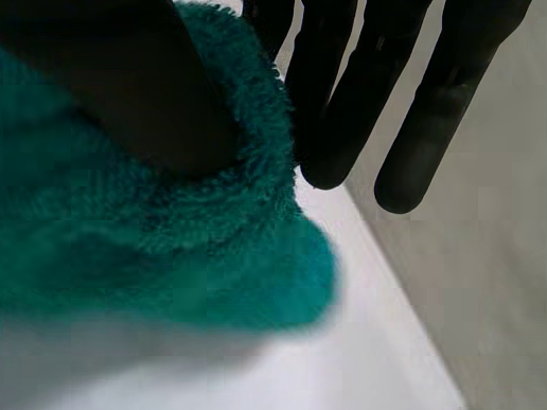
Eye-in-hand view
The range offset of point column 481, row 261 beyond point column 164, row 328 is 37 cm.
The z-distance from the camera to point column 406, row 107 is 64 cm.
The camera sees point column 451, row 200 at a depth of 61 cm.
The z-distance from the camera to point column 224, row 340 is 26 cm.
